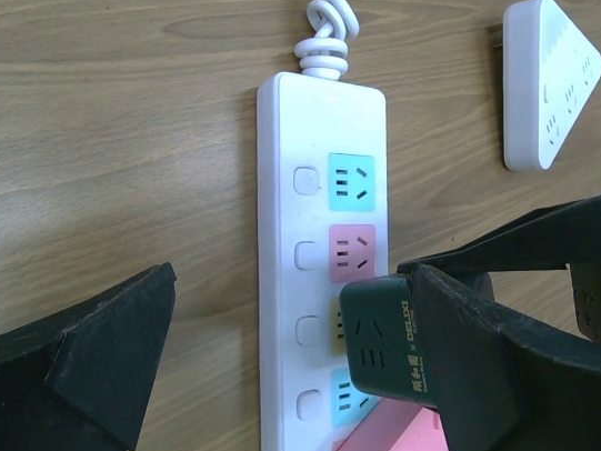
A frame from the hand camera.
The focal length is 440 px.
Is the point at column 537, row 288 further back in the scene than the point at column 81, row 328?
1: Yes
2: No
1
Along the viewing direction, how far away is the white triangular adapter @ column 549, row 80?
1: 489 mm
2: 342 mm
2
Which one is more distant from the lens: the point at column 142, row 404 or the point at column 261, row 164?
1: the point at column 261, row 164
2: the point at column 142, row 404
1
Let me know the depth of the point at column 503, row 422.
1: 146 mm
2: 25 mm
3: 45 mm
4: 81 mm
4
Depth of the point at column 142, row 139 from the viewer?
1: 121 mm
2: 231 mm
2
